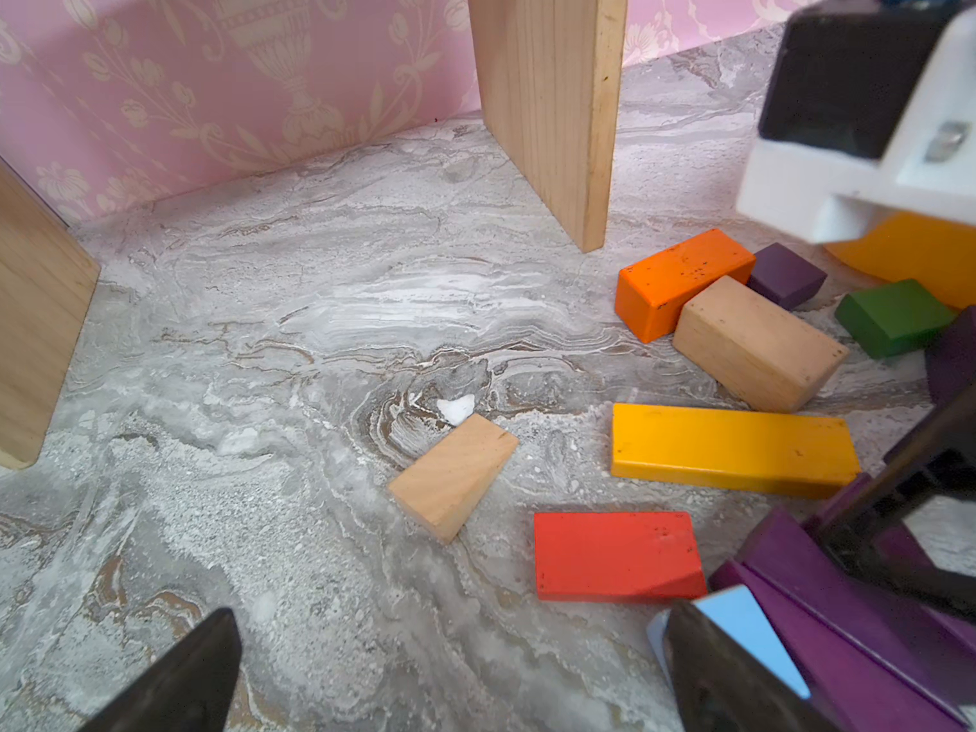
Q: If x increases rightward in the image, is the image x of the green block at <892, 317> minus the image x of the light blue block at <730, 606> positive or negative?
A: positive
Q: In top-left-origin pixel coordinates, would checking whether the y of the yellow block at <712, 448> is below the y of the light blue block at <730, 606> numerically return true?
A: yes
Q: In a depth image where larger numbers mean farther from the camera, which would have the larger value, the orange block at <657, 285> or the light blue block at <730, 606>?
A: the orange block
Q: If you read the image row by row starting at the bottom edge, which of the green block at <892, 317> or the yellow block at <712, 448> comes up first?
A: the yellow block
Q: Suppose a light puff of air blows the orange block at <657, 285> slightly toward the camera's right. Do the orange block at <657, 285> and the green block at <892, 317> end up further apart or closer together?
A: closer together
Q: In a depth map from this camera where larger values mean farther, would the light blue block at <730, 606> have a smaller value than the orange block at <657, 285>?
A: yes
